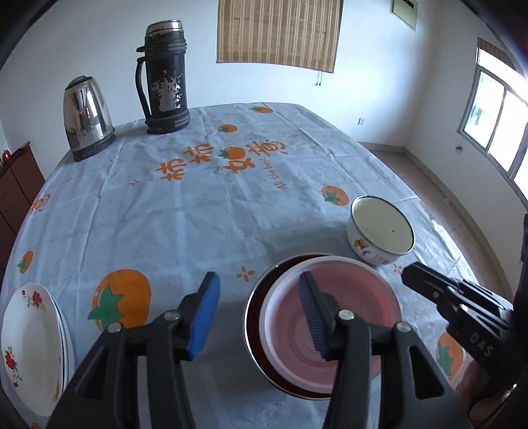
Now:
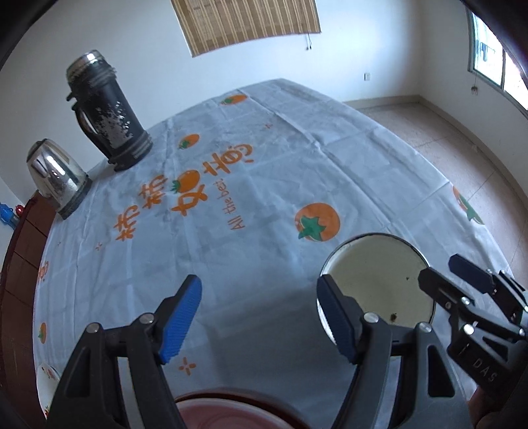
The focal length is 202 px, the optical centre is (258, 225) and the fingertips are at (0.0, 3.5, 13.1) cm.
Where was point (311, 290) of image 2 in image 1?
[336, 229]
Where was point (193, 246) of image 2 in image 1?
[247, 192]
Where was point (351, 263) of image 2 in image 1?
[364, 211]
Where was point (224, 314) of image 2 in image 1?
[277, 235]
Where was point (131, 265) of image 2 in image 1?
[180, 198]
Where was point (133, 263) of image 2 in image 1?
[182, 196]
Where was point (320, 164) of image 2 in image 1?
[333, 167]
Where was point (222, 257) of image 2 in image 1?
[272, 201]
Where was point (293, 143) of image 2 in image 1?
[314, 150]
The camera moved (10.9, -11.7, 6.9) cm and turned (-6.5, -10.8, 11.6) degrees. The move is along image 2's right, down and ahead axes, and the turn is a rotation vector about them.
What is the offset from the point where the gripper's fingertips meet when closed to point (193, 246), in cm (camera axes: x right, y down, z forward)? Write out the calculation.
In image 1: (247, 192)
Lens distortion: small
Corrected for the turn = (247, 192) rotated by (6.5, 10.8, -11.6) degrees = (276, 167)
Parallax in x = 276 − 193 = 83 px
Pixels from centre = 276 − 258 = 18 px
Depth = (focal length × move right − pixels from centre × move ahead) ÷ parallax = (202 × 10.9 − 18 × 6.9) ÷ 83 = (2201.8 − 124.2) ÷ 83 = 2077.6 ÷ 83 = 25.0 cm
Right of the camera ≈ -8.3 cm
Down from the camera ≈ 2.7 cm
Offset = (right, down, depth) − fingertips = (-8.3, 2.7, 25.0) − (0.0, 3.5, 13.1) = (-8.3, -0.8, 11.9) cm
Between the fingers? no
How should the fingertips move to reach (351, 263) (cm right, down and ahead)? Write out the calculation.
In image 1: (364, 211)
Lens distortion: too large to triangulate
Depth by eye ≈ 16.4 cm
Right of the camera ≈ 8.3 cm
Down from the camera ≈ 3.4 cm
Offset = (right, down, depth) − fingertips = (8.3, 3.4, 16.4) − (0.0, 3.5, 13.1) = (8.3, -0.1, 3.3) cm
Between the fingers? no
